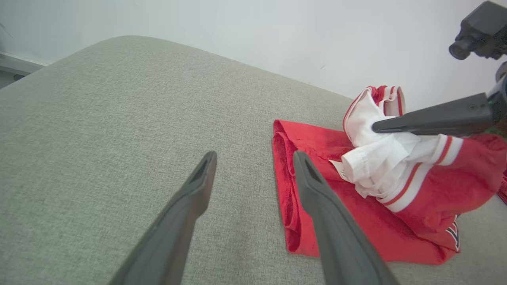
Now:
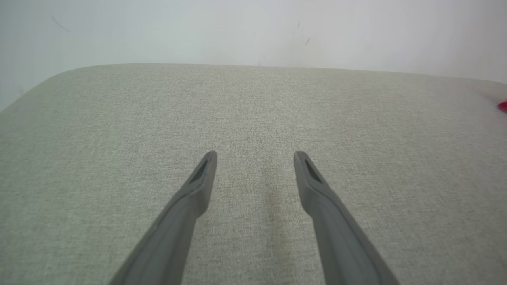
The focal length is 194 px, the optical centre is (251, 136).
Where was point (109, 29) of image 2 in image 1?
[170, 14]
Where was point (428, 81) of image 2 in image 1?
hidden
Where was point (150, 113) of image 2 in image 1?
[200, 78]
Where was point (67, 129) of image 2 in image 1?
[144, 71]
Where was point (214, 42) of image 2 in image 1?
[247, 48]
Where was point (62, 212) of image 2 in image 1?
[145, 113]
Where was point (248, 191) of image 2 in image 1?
[257, 135]
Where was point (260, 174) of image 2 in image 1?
[266, 129]
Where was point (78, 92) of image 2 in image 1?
[149, 51]
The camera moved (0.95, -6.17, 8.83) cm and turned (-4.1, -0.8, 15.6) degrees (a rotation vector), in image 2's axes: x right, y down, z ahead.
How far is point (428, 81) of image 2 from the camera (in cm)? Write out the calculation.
Same point in image 1: hidden, so can't triangulate
Estimated depth ≈ 33.2 cm
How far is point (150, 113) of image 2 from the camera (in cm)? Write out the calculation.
Same point in image 1: (200, 78)
Lens distortion: small
With the camera's turn undone = (200, 78) rotated by (4.1, 0.8, -15.6) degrees = (186, 79)
Shift in x = 186 - 150 = 36 px
Pixels from centre = 186 - 251 = -65 px
Depth = (focal length · move right - pixels from centre · move ahead) / shift = (194 · 0.95 - (-65) · 8.83) / 36 = (184.3 - (-573.95)) / 36 = 758.25 / 36 = 21.1 cm
